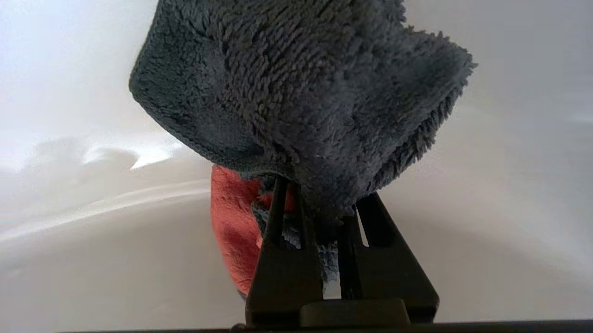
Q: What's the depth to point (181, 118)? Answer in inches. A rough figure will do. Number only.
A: 4
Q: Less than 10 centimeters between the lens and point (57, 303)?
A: no
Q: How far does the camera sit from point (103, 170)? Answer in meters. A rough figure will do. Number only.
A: 0.16
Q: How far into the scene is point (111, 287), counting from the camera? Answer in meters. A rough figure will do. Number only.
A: 0.18
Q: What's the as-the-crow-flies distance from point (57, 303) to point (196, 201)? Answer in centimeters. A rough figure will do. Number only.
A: 10
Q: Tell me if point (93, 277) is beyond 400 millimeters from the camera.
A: no
